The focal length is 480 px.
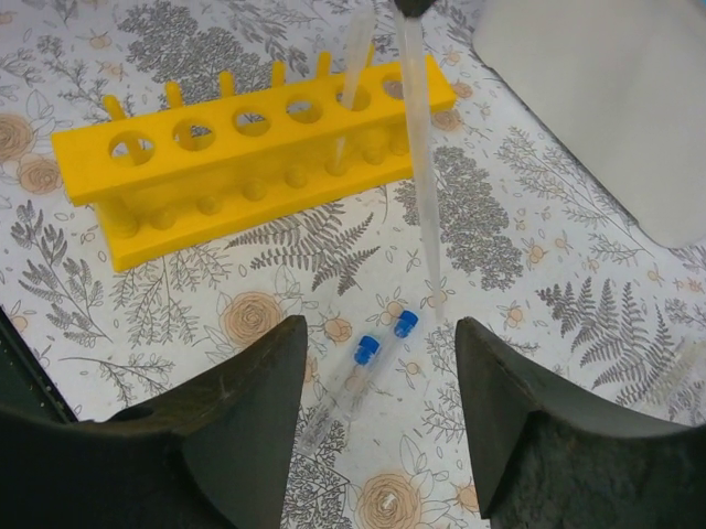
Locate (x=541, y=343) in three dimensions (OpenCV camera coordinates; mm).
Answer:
(142, 60, 350)

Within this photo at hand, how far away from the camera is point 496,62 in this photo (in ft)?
1.408

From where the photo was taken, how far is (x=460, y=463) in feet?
1.014

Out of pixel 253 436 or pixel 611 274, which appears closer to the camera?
pixel 253 436

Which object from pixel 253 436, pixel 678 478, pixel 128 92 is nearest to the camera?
pixel 678 478

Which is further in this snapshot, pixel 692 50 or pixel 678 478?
pixel 692 50

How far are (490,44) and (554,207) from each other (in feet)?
0.524

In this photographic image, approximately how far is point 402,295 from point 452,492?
0.443 feet

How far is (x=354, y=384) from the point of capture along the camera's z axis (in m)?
0.317

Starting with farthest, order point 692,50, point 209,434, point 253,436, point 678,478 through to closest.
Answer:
point 692,50 → point 253,436 → point 209,434 → point 678,478

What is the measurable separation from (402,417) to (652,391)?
7.92 inches

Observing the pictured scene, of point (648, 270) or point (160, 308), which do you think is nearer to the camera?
point (160, 308)

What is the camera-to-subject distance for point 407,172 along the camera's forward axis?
375 mm

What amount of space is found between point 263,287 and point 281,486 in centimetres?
22.3

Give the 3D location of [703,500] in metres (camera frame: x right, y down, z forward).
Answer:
(0.030, 0.020, 0.038)

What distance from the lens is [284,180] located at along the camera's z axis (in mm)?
347

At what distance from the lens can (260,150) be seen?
267 millimetres

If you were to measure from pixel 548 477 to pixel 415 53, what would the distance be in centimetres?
12.1

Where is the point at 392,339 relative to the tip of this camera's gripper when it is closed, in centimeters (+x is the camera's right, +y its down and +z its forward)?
(1.9, 3.3, 18.4)

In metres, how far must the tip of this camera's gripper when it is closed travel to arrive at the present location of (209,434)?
0.085

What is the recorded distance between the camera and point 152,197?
0.307 m

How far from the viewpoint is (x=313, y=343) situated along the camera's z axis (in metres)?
0.323

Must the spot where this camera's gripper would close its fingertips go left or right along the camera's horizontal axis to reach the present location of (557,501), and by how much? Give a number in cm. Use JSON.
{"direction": "right", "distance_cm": 2.0}

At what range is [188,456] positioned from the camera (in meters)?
0.062

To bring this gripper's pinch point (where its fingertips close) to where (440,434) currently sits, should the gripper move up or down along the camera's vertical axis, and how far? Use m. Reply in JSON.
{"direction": "down", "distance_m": 0.094}

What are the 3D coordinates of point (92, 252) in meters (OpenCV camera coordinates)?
(-0.170, -0.007, 0.322)
